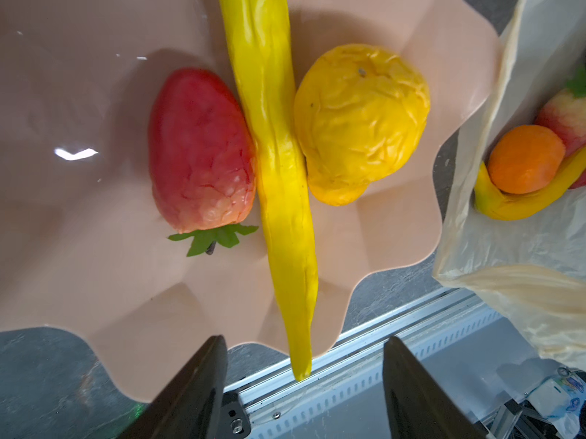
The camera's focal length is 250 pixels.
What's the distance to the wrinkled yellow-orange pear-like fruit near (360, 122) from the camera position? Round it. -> roughly 10 cm
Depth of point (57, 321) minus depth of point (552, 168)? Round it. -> roughly -9 cm
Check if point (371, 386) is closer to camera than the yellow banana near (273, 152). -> nope
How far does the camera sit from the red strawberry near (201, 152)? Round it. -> roughly 11 cm
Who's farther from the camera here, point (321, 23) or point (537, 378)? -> point (537, 378)
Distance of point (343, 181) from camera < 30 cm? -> yep
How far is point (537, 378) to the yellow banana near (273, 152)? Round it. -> roughly 91 cm
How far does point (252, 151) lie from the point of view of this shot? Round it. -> roughly 13 cm
